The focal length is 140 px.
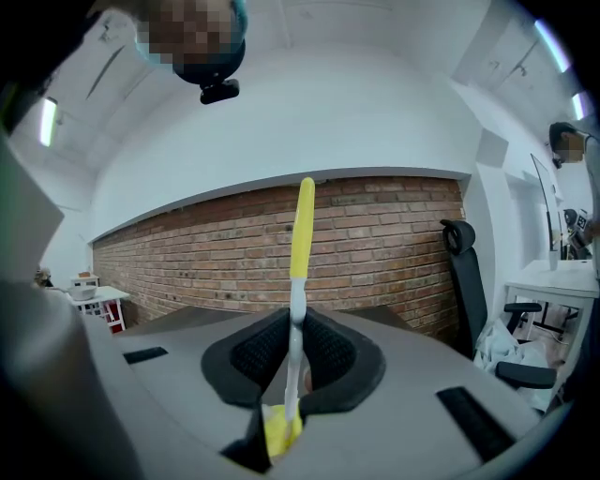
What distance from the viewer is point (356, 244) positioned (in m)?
0.681

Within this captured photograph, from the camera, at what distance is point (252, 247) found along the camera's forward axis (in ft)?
2.439

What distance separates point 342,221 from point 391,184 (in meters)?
0.367

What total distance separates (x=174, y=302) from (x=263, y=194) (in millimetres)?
1005

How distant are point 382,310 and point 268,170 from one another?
860mm

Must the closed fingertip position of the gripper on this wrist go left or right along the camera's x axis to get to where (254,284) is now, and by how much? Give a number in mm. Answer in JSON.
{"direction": "left", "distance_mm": 237}

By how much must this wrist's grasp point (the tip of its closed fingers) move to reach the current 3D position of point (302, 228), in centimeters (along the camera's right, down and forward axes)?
(0.9, -6.0, 0.5)

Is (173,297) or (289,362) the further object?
(173,297)

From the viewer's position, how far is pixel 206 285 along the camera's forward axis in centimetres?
75.6

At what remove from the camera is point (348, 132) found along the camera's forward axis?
58.9 centimetres

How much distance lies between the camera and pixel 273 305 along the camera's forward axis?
700 mm

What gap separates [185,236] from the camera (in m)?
0.809

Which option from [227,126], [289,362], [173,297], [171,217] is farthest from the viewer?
[171,217]

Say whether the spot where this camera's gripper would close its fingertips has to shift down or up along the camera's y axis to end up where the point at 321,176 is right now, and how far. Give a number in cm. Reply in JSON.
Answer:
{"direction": "up", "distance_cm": 34.6}

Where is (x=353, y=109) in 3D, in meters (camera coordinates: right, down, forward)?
(0.299, -0.710, 0.595)

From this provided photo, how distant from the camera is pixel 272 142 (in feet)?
2.065

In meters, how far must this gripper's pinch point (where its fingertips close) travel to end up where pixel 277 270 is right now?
0.630

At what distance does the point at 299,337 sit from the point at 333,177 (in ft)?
2.289

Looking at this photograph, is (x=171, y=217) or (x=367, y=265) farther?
(x=171, y=217)

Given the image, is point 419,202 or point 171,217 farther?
point 171,217

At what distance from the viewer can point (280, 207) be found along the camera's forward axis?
74.5cm

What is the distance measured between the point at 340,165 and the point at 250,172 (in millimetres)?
423

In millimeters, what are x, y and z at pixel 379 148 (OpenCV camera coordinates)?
(383, -430, 567)

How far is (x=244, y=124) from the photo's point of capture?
0.663 metres

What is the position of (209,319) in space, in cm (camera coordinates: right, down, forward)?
(-46.6, 42.3, 59.9)

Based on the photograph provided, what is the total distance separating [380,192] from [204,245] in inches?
42.06

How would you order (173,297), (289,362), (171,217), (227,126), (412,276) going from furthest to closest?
(171,217) > (173,297) > (227,126) > (412,276) > (289,362)
